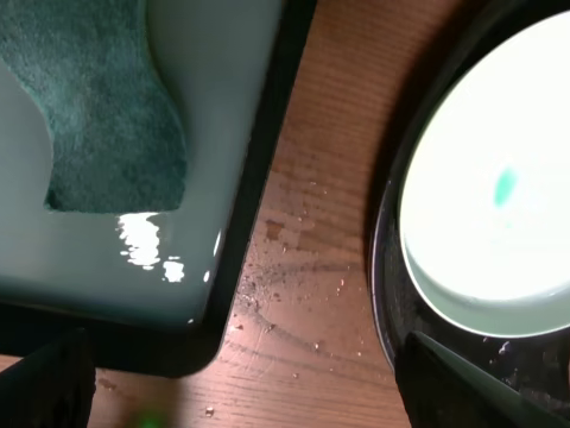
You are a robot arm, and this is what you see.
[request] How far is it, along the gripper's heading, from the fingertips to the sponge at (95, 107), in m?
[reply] About 0.10 metres
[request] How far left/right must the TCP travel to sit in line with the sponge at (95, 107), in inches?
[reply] Left: 3 inches
